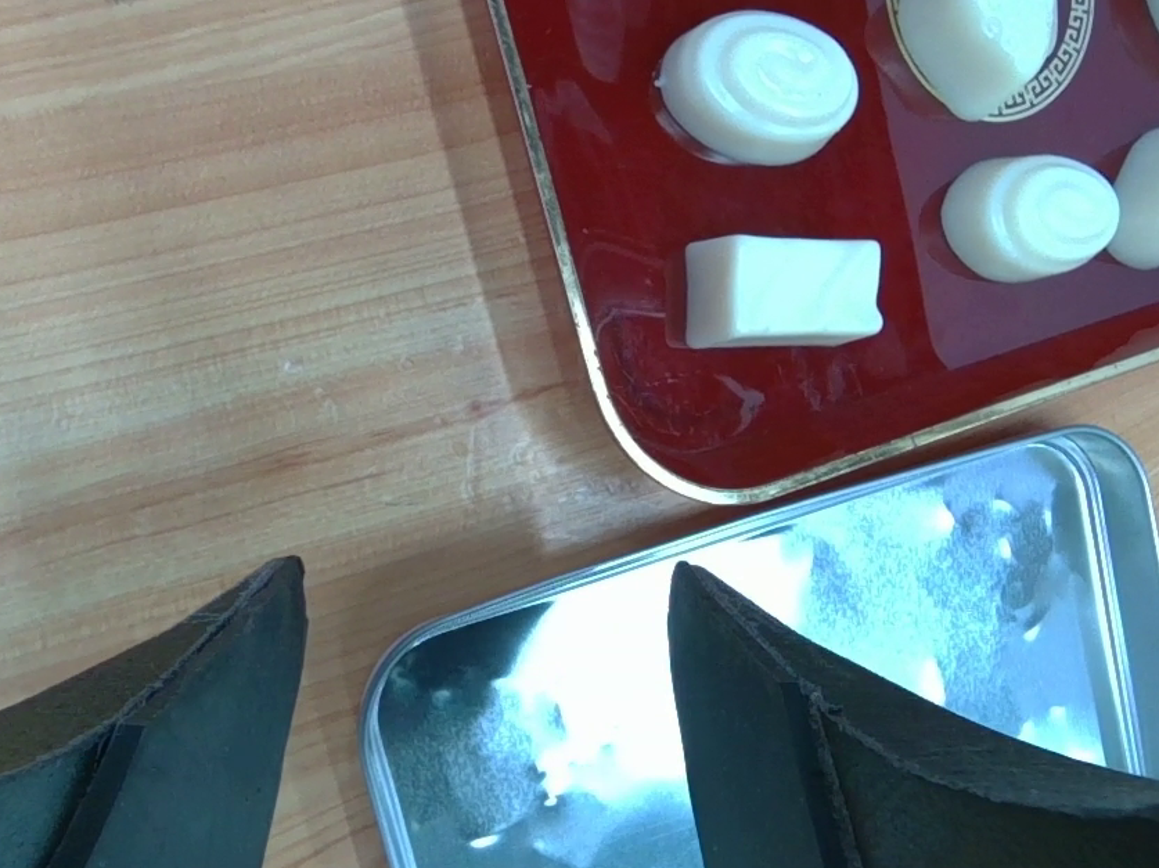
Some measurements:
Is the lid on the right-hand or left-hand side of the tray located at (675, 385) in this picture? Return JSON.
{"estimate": "right"}

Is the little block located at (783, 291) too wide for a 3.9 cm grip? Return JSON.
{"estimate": false}

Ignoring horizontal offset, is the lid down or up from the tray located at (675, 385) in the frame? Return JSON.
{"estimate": "down"}

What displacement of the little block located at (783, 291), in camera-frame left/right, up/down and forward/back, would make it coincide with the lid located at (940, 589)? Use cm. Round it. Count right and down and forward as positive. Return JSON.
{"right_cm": 5, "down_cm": 6, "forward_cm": 3}

